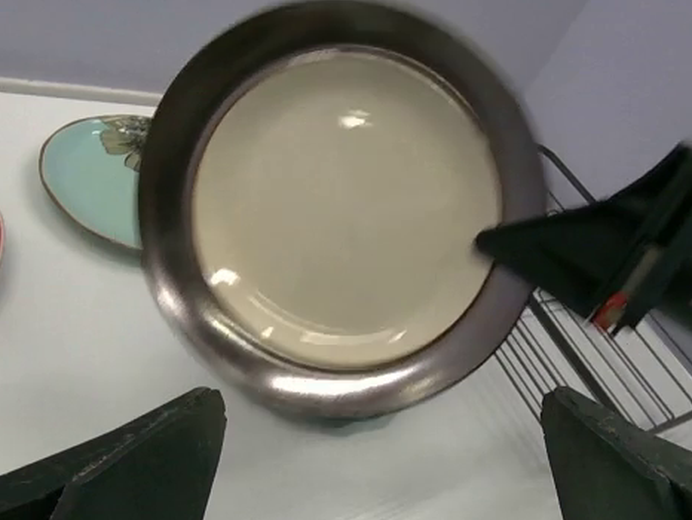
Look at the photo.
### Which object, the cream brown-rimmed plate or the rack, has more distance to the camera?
The rack.

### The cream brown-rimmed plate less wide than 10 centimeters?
No.

